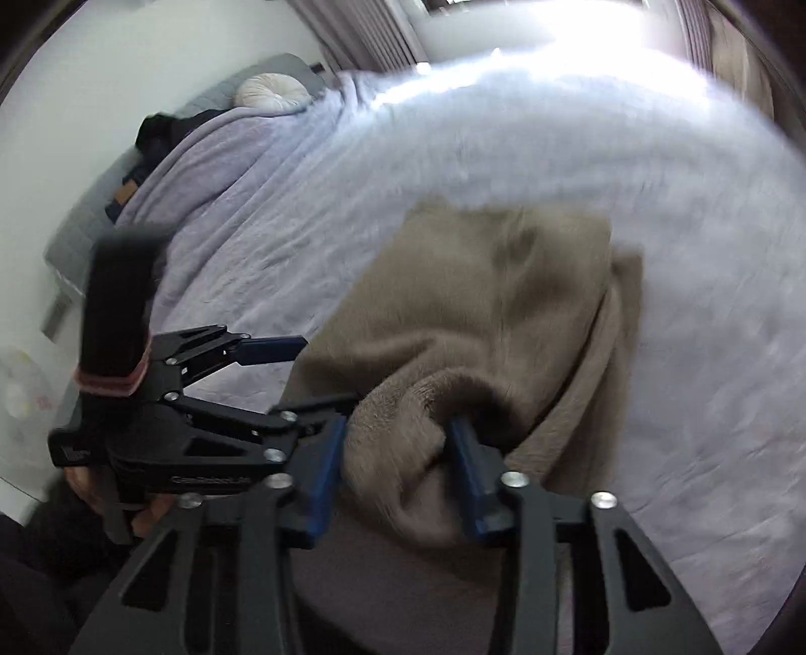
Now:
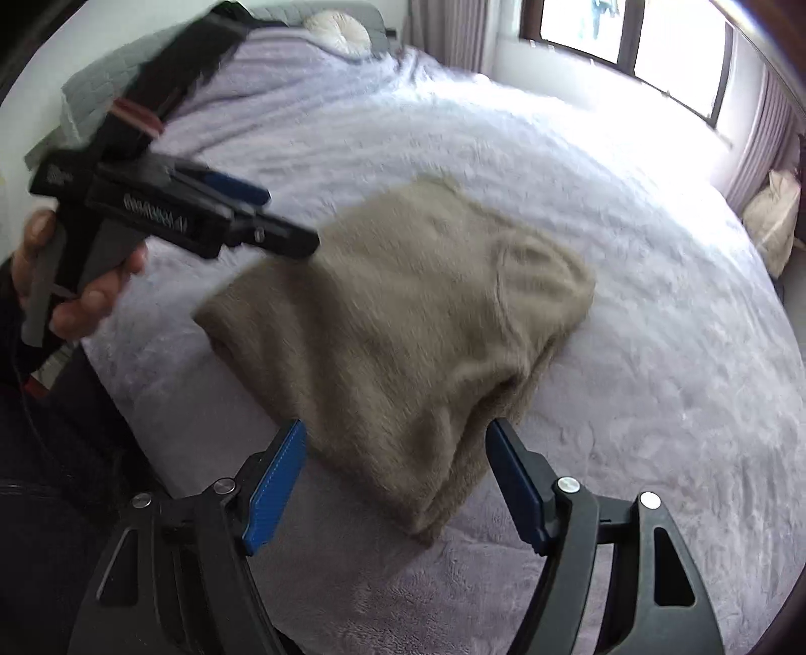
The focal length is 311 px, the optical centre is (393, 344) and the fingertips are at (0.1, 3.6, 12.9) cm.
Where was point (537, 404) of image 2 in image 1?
[633, 417]
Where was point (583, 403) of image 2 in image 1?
[676, 394]
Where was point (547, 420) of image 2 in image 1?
[648, 430]
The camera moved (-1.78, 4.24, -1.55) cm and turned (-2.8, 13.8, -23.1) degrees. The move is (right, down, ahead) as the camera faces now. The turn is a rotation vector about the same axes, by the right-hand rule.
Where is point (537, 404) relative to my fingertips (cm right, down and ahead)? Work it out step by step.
Match in image 1: (633, 417)
Lens distortion: too large to triangulate
Depth ≈ 18.5 cm
Right of the camera ≈ 9.4 cm
Down from the camera ≈ 3.9 cm
Offset = (right, down, depth) - fingertips = (9.4, 3.9, 18.5) - (0.1, 3.6, 12.9) = (9.3, 0.3, 5.6) cm
If I closed now, would that point be between the fingertips? no
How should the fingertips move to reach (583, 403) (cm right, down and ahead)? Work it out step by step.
Match in image 1: (676, 394)
Lens distortion: too large to triangulate
Depth ≈ 18.3 cm
Right of the camera ≈ 13.1 cm
Down from the camera ≈ 4.1 cm
Offset = (right, down, depth) - fingertips = (13.1, 4.1, 18.3) - (0.1, 3.6, 12.9) = (13.0, 0.5, 5.4) cm
If I closed now, would that point be between the fingertips? no
